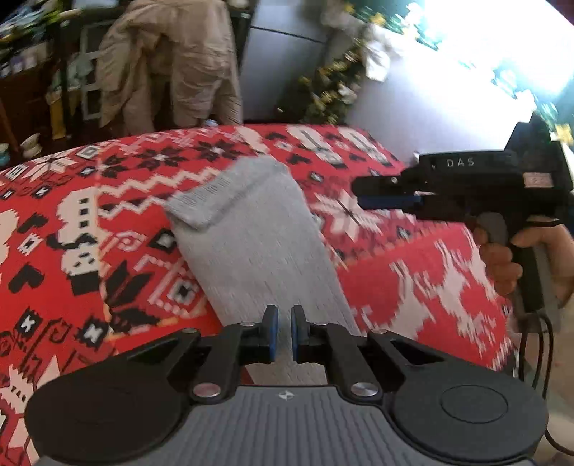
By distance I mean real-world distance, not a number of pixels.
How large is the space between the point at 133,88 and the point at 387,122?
119.4 cm

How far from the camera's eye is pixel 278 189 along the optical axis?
25.5 centimetres

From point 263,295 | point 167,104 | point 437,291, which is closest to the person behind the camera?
point 263,295

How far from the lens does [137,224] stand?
23.6 cm

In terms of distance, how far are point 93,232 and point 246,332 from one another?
214 millimetres

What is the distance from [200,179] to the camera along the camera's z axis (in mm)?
303

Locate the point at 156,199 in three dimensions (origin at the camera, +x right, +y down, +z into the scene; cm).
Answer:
(-14.3, -5.6, 26.5)

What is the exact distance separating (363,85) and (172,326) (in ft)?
4.953

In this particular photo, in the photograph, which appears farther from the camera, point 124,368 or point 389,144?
point 389,144

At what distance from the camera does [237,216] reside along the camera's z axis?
0.762 ft

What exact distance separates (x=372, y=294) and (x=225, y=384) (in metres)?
0.224

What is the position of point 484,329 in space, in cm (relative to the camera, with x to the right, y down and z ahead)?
(25.9, 10.5, 26.9)

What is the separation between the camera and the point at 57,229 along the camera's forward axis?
19.9 cm

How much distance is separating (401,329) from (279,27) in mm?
1551

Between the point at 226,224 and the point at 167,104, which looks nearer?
the point at 226,224

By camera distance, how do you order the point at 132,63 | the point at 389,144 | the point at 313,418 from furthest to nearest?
the point at 389,144 → the point at 132,63 → the point at 313,418

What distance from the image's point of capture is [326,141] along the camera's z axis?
468mm

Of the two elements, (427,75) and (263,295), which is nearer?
(263,295)

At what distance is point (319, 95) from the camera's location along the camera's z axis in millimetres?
1301

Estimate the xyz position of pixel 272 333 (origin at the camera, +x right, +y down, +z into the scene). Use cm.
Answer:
(-0.6, 3.4, 10.4)

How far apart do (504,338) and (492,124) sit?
37.63 inches

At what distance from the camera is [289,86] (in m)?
1.429

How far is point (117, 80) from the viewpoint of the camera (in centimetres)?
65.2
